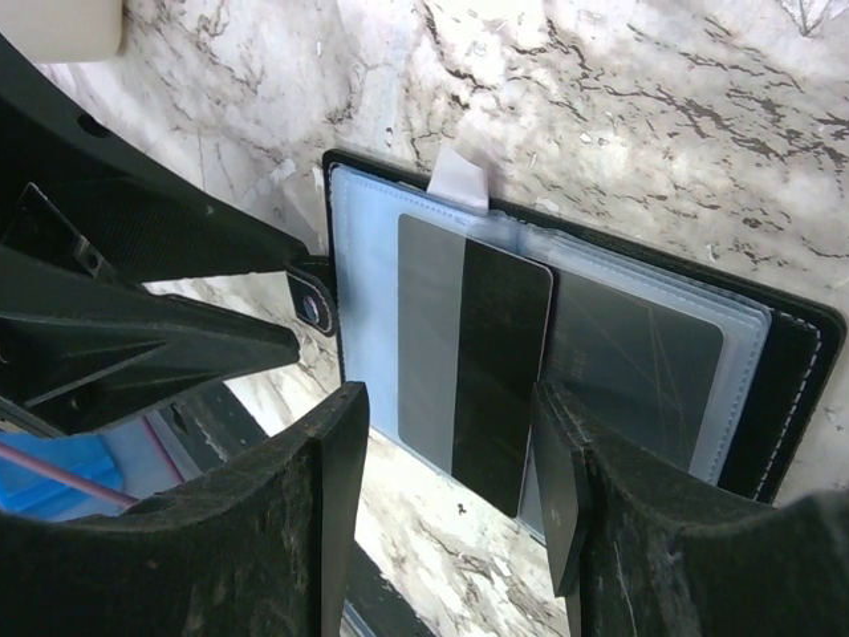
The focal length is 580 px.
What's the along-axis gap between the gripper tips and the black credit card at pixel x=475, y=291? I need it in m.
approx. 0.029m

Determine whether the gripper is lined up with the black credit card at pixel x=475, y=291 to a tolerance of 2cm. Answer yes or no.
yes

